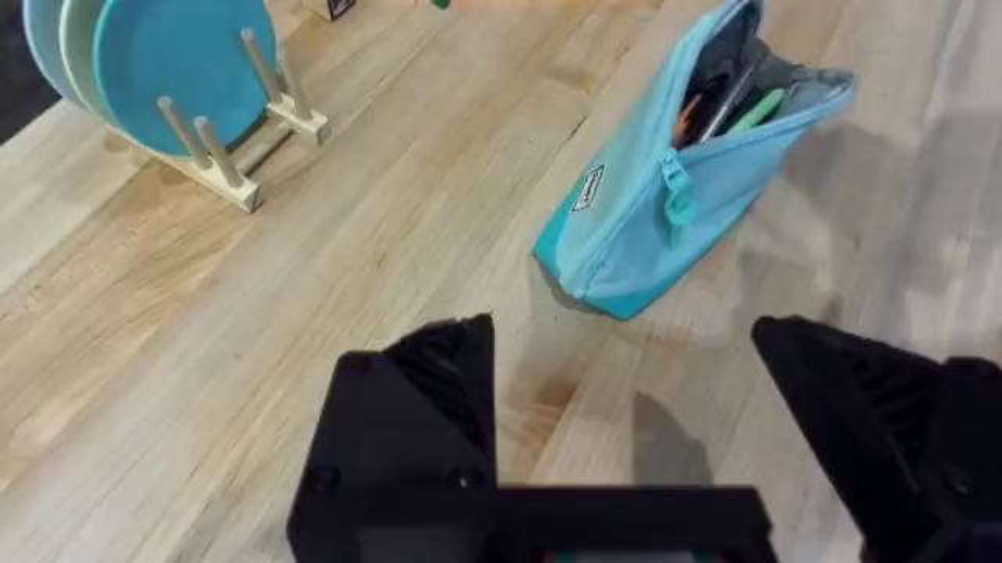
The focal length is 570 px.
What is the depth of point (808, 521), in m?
0.313
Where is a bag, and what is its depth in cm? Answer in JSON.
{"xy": [659, 197], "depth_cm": 29.6}
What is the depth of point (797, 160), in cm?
42.2
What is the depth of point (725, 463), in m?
0.324
